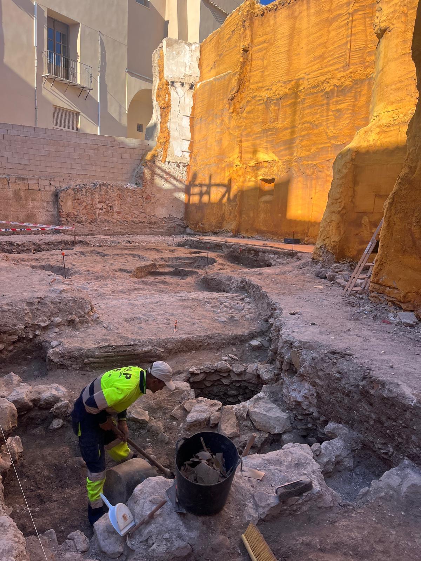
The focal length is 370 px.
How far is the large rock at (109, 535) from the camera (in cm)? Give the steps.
Edges: (96, 521), (118, 557)
Physical span ≈ 26.2 cm
Span in pixels = √((118 − 96)² + (557 − 521)²) = 42 px
Distance = focal length × physical span / span in pixels = 370 × 26.2 / 42 = 230.8 cm
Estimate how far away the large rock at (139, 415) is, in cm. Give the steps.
Edges: (127, 413), (149, 418)
Physical span ≈ 23.4 cm
Span in pixels = √((149 − 127)² + (418 − 413)²) = 23 px
Distance = focal length × physical span / span in pixels = 370 × 23.4 / 23 = 376.4 cm
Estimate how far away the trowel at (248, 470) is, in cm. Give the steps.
Edges: (251, 434), (261, 479)
Physical span ≈ 33.4 cm
Span in pixels = √((261 − 251)² + (479 − 434)²) = 46 px
Distance = focal length × physical span / span in pixels = 370 × 33.4 / 46 = 268.7 cm
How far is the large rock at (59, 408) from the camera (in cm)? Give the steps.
Edges: (53, 416), (70, 403)
Physical span ≈ 22.3 cm
Span in pixels = √((70 − 53)² + (416 − 403)²) = 21 px
Distance = focal length × physical span / span in pixels = 370 × 22.3 / 21 = 392.9 cm
